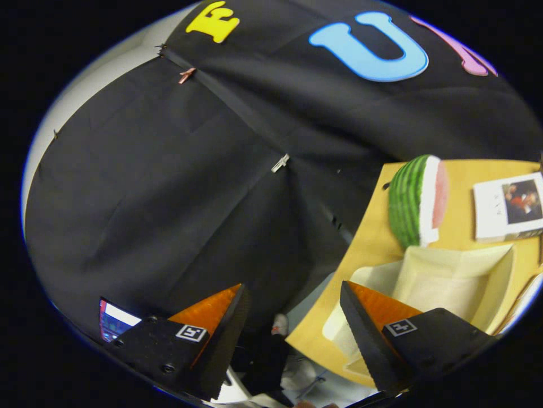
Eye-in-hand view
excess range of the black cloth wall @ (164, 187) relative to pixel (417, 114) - 25.1 centimetres
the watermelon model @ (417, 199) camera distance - 32.8 centimetres
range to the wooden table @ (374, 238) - 51.3 centimetres
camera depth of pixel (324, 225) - 111.9 centimetres
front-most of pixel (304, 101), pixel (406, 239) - Pixel (406, 239)
